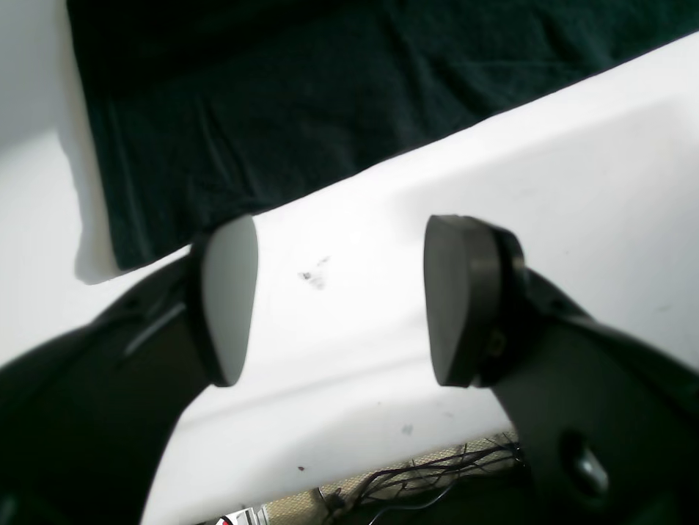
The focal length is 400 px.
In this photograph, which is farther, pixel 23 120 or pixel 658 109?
pixel 23 120

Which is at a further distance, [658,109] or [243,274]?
[658,109]

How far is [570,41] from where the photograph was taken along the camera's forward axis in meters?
0.201

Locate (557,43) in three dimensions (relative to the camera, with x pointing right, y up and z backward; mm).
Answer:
(106, 111, -203)

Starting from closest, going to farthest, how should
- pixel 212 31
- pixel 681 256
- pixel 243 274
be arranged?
pixel 243 274
pixel 681 256
pixel 212 31

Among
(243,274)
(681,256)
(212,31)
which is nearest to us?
(243,274)

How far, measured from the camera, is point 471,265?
0.080 m

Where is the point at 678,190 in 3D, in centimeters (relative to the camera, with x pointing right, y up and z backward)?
(14.8, 3.2, -17.8)

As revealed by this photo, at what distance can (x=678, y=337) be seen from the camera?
16.8 centimetres

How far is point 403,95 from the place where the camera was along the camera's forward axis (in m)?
0.212

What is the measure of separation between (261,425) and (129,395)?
0.139 metres

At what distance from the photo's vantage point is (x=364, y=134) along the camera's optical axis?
21.2cm

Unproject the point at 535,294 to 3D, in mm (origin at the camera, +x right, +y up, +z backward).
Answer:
(38, -7, -80)

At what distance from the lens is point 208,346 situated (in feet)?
0.291

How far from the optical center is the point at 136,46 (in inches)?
10.00

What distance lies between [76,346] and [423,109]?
0.191 m

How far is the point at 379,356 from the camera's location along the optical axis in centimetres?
19.2

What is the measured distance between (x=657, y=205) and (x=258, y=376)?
0.671 ft

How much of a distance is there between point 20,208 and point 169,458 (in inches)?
7.42

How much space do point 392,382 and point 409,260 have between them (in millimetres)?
59

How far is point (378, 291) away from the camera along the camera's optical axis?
19.7cm

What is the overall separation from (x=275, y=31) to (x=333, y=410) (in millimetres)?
214

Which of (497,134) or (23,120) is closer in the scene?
(497,134)
